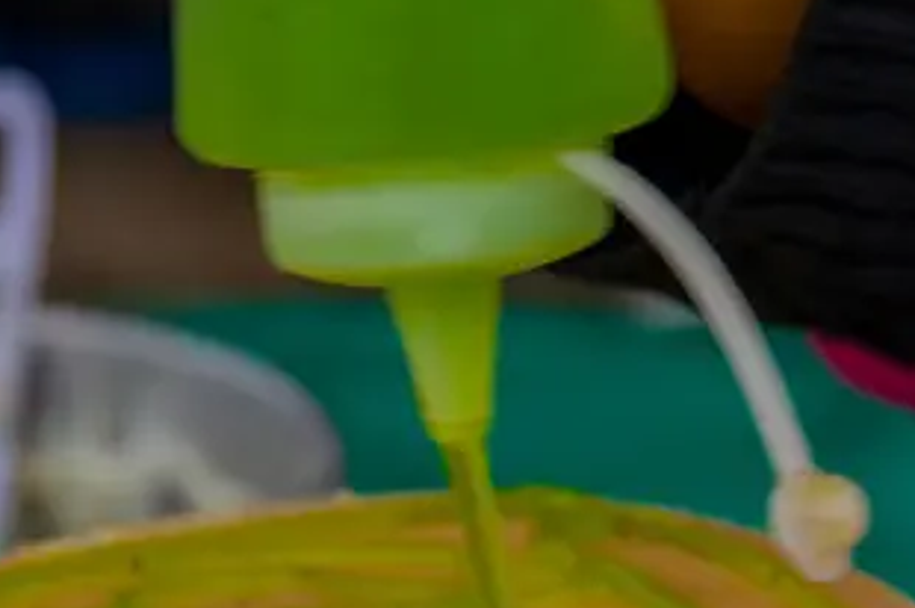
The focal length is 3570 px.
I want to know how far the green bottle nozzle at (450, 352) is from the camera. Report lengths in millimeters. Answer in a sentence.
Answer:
The green bottle nozzle at (450, 352) appears at a camera distance of 453mm.
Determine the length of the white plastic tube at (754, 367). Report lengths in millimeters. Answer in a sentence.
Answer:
End to end, the white plastic tube at (754, 367) spans about 61mm.
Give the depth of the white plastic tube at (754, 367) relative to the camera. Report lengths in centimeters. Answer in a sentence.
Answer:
In this image, the depth of the white plastic tube at (754, 367) is roughly 45.2cm.
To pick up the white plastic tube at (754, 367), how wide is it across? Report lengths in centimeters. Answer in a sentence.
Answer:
The physical width of the white plastic tube at (754, 367) comes out to 0.5cm.
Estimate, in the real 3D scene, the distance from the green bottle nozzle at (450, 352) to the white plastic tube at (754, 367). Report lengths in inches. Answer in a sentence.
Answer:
The distance separating the green bottle nozzle at (450, 352) and the white plastic tube at (754, 367) is roughly 1.5in.
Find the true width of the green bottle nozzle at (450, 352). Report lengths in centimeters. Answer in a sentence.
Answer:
The green bottle nozzle at (450, 352) is roughly 1.1cm across.
